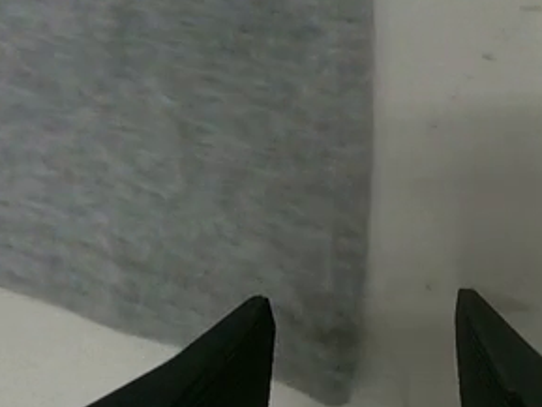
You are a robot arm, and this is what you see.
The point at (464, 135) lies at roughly 0.141 m from the camera.
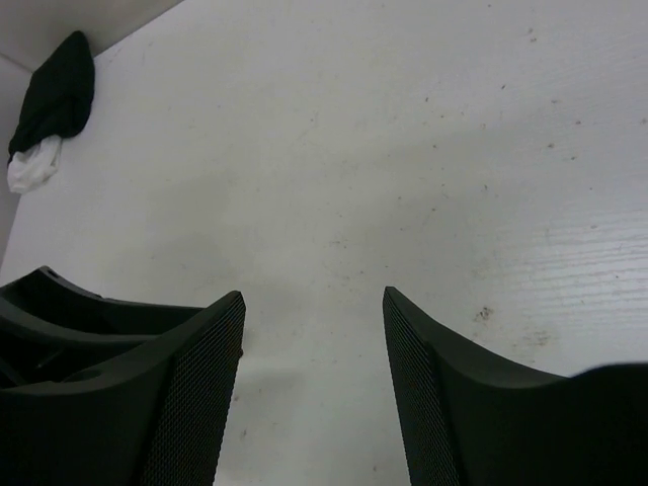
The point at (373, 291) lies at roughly 0.275 m from the camera.
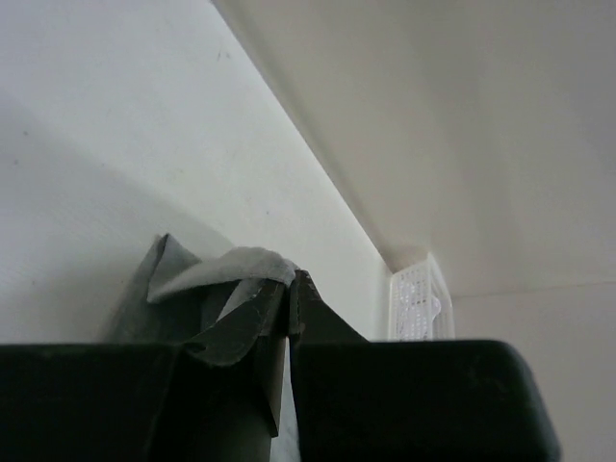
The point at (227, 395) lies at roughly 0.049 m from the camera.
